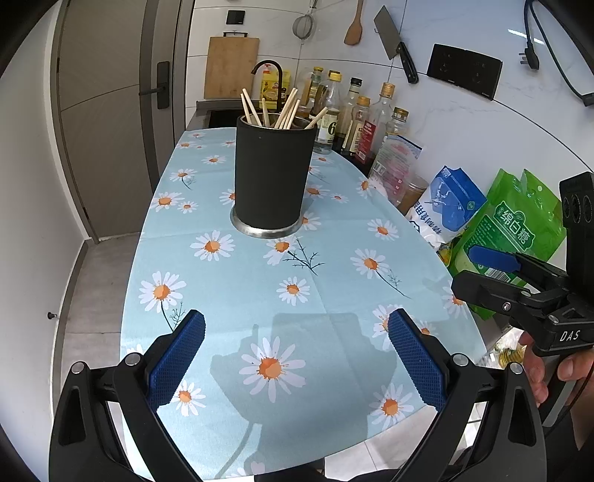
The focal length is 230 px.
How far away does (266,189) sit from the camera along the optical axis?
0.289 m

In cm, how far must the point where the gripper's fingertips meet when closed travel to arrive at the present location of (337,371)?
12.9

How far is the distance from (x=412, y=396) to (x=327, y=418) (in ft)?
0.328

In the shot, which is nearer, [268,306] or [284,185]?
[268,306]

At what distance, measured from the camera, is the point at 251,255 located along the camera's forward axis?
0.308 metres

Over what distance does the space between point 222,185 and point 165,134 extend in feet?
3.302

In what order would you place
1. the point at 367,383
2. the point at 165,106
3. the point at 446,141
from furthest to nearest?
the point at 165,106, the point at 446,141, the point at 367,383

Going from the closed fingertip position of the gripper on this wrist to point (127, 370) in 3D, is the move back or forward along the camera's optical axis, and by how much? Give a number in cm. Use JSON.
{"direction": "back", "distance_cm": 7.7}

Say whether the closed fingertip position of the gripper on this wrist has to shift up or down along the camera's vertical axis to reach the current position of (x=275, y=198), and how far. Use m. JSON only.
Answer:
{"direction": "up", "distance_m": 0.102}

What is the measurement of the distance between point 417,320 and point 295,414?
196mm

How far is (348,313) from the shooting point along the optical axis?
264 mm

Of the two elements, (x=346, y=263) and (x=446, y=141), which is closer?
(x=346, y=263)

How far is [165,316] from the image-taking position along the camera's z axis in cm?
22.0

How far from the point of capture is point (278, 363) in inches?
8.21

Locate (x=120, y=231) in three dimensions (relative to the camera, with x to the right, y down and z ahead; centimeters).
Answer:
(-133.6, -12.8, 133.9)

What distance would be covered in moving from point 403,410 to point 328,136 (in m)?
0.640

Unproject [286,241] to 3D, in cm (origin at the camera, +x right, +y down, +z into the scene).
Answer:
(-1.7, -1.0, 33.9)

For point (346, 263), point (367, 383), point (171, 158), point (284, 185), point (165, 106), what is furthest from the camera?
point (165, 106)

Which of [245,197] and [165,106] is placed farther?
[165,106]

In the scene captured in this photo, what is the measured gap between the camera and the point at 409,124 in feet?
1.423

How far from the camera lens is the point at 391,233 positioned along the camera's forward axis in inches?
15.60

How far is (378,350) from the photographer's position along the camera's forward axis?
0.763ft

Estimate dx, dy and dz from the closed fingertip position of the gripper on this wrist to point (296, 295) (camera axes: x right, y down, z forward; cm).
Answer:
(-0.2, 2.2, 14.3)

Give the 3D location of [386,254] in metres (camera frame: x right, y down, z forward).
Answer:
(0.142, 0.010, 0.353)

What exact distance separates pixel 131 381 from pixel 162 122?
4.535 feet

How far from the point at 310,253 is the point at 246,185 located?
13.1 centimetres

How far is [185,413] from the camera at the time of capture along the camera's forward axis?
15.2 centimetres
